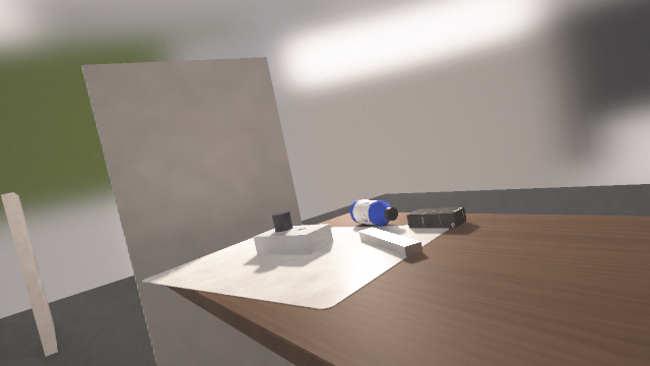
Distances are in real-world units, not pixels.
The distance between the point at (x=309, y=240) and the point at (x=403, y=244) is 21.8 cm.
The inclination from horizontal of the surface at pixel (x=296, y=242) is 90 deg.
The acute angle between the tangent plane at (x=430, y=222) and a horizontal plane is 89 deg.
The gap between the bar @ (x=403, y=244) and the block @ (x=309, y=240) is 6.2 cm.
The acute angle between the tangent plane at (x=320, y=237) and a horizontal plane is 90 deg.
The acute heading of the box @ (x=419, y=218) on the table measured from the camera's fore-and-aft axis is 45 deg.
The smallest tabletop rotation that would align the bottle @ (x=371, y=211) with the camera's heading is 27 deg.
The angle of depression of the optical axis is 5 deg.
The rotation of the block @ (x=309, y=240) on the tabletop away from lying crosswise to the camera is 38 deg.
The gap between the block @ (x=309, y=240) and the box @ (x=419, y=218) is 16.7 cm.
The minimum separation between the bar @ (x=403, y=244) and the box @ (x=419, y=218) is 7.2 cm.
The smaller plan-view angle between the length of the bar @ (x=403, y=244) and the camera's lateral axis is 72 deg.
